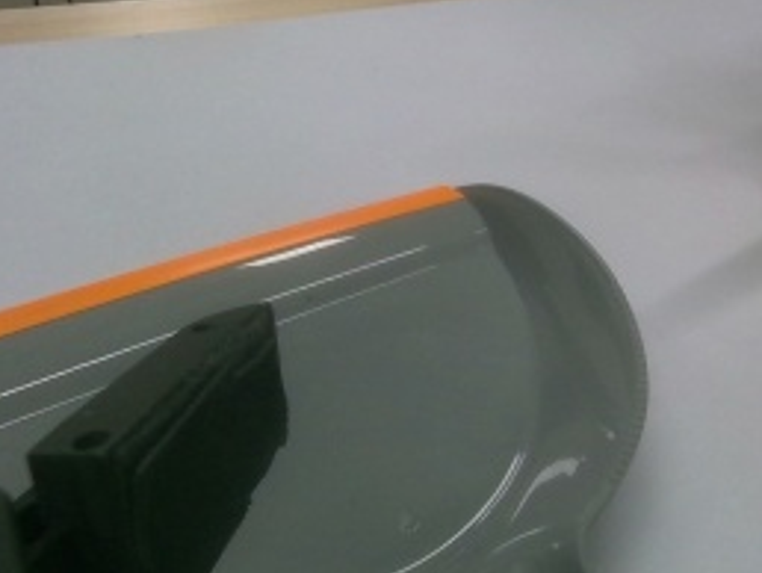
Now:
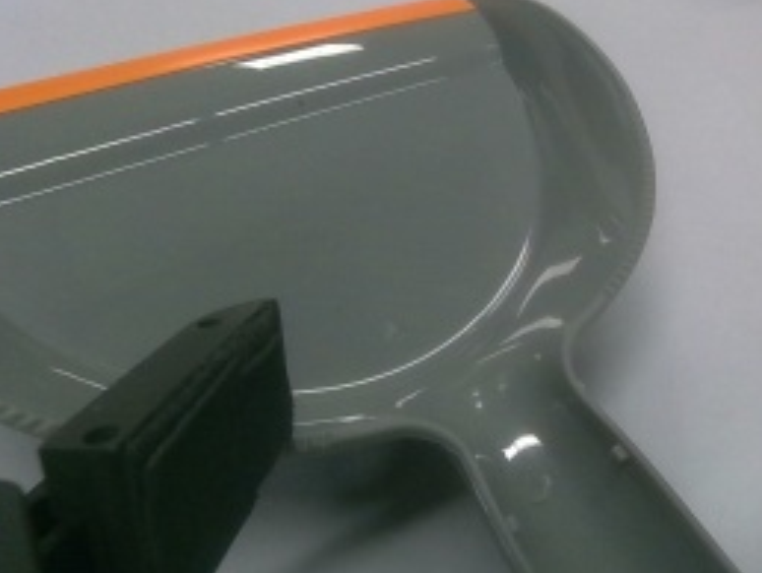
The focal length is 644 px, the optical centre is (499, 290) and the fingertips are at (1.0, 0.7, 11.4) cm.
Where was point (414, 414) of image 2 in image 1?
out of view
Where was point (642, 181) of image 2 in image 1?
[634, 367]
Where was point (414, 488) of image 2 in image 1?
out of view
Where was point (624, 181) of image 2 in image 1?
[619, 369]
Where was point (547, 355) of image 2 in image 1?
[565, 543]
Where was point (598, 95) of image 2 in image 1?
[583, 279]
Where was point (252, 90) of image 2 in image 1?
[263, 287]
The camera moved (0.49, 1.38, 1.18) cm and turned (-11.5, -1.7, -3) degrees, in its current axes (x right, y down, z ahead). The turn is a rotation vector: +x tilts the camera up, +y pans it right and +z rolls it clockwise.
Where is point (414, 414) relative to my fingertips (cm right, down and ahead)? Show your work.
Match in image 1: out of view, so can't triangulate
Estimated depth: about 13.9 cm
Right of the camera = (x - centre x) * depth / focal length = (414 - 499) * 13.9 / 644 = -1.8 cm
Down from the camera = (y - centre y) * depth / focal length = (414 - 290) * 13.9 / 644 = 2.7 cm
Offset = (right, down, depth) - fingertips = (-1.8, 2.7, 13.9) - (1.0, 0.7, 11.4) = (-2.8, 2.0, 2.5) cm
Between the fingers? no
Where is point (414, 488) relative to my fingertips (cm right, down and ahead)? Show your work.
Match in image 1: out of view, so can't triangulate
Estimated depth: about 13.4 cm
Right of the camera = (x - centre x) * depth / focal length = (414 - 499) * 13.4 / 644 = -1.8 cm
Down from the camera = (y - centre y) * depth / focal length = (488 - 290) * 13.4 / 644 = 4.1 cm
Offset = (right, down, depth) - fingertips = (-1.8, 4.1, 13.4) - (1.0, 0.7, 11.4) = (-2.8, 3.4, 2.0) cm
Between the fingers? no
